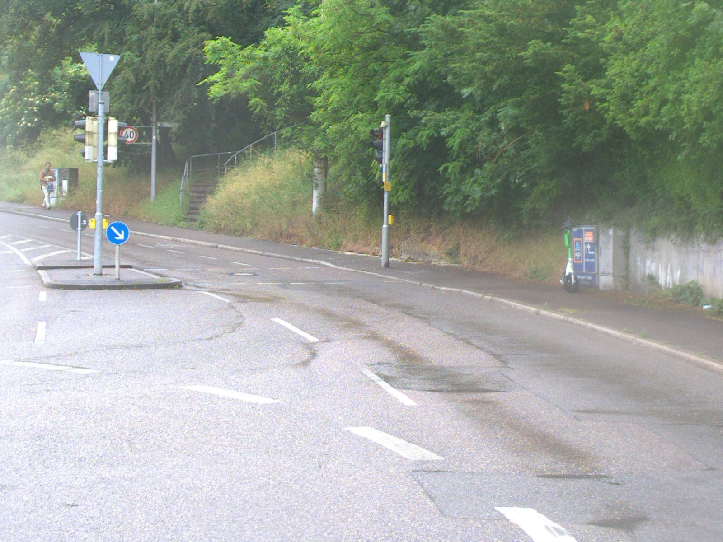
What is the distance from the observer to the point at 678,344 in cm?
1779

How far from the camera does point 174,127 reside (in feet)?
179

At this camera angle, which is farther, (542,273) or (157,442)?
(542,273)

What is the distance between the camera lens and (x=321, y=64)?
40253 mm

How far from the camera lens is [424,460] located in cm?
1029

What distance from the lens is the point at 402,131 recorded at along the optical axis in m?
33.6

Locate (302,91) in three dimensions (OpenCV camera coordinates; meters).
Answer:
(-1.53, -4.63, 40.30)

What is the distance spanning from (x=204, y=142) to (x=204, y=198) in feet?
31.1

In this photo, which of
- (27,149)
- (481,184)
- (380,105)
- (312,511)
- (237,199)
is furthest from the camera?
(27,149)

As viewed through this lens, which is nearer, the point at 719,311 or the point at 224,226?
the point at 719,311

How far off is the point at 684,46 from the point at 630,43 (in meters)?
1.92

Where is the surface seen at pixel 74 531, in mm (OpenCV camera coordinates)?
(-1467, 1321, 7907)

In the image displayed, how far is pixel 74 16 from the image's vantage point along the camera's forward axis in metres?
53.1

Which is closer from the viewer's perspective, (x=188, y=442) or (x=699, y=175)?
(x=188, y=442)

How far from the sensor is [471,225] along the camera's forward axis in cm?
3548

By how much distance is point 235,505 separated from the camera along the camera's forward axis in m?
8.59

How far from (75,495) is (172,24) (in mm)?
43834

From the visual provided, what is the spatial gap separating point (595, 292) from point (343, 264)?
958 centimetres

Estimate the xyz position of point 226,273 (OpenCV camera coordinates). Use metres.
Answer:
(-2.78, 0.05, 31.94)

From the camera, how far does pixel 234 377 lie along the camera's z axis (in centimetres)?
1492

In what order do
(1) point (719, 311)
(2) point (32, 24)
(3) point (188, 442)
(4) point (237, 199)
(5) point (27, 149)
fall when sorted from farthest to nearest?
(5) point (27, 149), (2) point (32, 24), (4) point (237, 199), (1) point (719, 311), (3) point (188, 442)

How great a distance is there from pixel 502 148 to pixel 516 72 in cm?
520

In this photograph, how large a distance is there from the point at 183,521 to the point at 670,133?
1548cm
